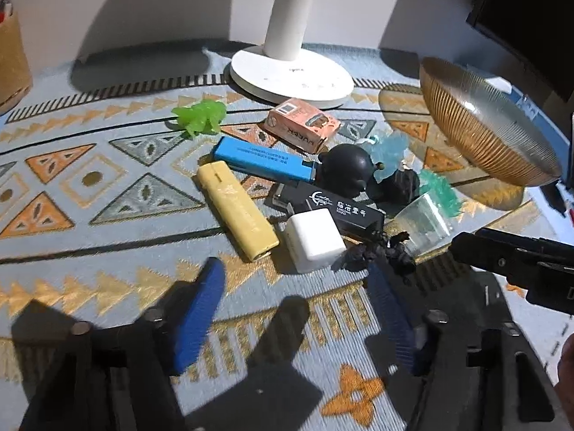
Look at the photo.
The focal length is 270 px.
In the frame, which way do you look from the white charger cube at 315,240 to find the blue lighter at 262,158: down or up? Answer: Up
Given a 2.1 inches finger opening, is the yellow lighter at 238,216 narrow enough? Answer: Yes
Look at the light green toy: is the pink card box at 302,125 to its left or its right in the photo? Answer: Right
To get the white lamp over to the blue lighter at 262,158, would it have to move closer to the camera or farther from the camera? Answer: Closer
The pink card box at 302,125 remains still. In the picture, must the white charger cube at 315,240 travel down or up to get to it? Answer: Up
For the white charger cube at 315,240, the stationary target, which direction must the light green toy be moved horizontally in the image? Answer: Right
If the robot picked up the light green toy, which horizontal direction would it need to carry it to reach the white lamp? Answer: Right
